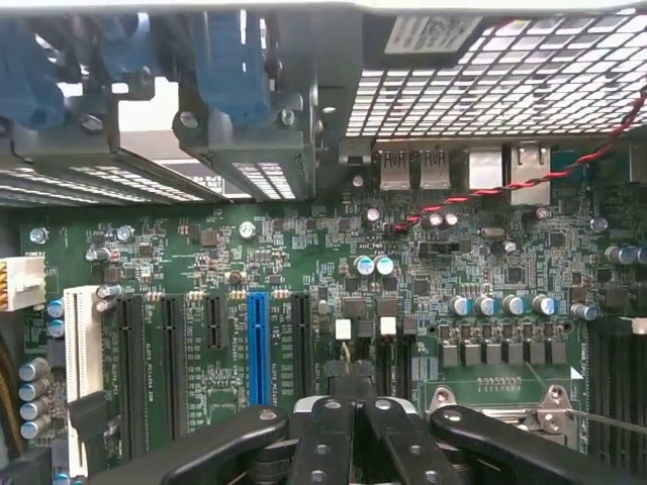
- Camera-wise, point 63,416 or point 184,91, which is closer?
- point 184,91
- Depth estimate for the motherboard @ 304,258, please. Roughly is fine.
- 0.19 m
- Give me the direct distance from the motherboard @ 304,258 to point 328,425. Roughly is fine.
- 0.11 m
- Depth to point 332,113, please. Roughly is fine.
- 0.12 m
